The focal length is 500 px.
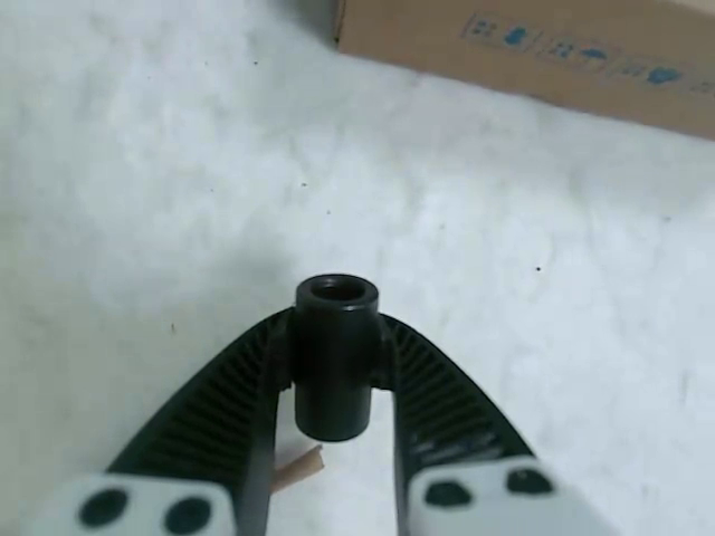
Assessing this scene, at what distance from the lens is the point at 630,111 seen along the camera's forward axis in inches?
6.28

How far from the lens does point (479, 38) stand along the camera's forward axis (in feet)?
0.45

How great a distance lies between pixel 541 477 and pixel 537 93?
0.12 meters

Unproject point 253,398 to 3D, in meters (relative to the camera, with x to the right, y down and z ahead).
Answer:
(-0.023, 0.025, 0.098)

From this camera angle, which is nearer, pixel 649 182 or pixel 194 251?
pixel 194 251

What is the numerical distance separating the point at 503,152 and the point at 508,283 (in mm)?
41

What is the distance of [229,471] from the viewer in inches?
3.20

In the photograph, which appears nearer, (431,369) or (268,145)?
(431,369)

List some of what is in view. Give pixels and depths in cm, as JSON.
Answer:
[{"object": "black cylindrical sleeve", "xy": [336, 341], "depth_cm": 11.1}, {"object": "cardboard box", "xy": [425, 27], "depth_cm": 13.5}]

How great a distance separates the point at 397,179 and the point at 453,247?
1.04 inches

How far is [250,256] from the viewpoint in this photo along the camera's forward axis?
0.462 ft

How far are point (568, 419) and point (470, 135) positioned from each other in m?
0.09

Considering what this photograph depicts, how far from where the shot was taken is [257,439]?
89 millimetres

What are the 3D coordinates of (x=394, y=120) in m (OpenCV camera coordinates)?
(0.008, -0.045, 0.154)

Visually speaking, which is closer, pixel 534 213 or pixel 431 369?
pixel 431 369

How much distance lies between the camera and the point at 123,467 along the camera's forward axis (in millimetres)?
82

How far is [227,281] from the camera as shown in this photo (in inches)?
5.46

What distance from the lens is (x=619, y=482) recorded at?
146 millimetres
